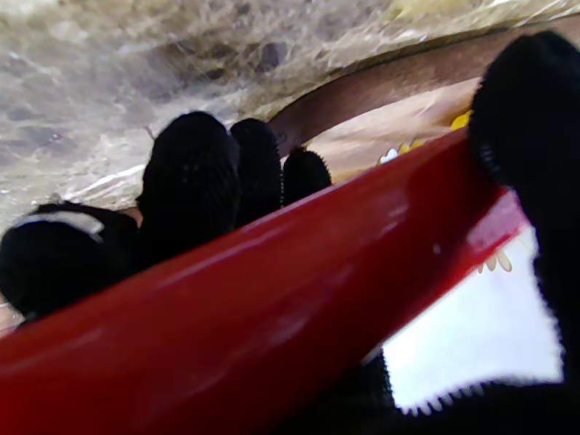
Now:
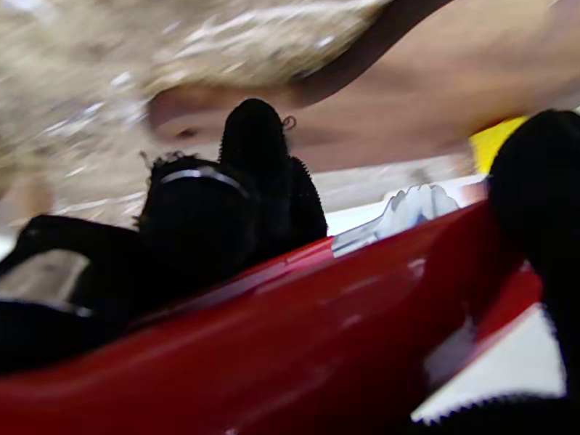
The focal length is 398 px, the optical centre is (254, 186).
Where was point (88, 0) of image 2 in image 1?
out of view
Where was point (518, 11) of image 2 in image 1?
[386, 126]
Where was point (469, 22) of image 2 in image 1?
[336, 145]
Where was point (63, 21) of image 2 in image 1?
out of view
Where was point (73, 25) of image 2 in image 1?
out of view
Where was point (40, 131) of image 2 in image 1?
out of view
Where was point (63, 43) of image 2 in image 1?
out of view
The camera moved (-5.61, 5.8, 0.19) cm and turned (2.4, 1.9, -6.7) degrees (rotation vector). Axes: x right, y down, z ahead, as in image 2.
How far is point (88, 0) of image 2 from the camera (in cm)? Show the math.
Match in image 1: out of view, so can't triangulate
Depth by eye ≈ 12.0 cm
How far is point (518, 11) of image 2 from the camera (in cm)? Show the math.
Match in image 1: (386, 126)
Lens distortion: small
With the camera's turn undone = (386, 126) rotated by (-2.4, -1.9, 6.7) degrees = (376, 158)
Shift in y = 158 - 11 = 147 px
Pixels from centre = 158 - 186 = -28 px
Depth = (focal length * move down - pixels from centre * move ahead) / shift = (398 * 5.8 - (-28) * 0.19) / 147 = (2308.4 - (-5.32)) / 147 = 2313.72 / 147 = 15.7 cm
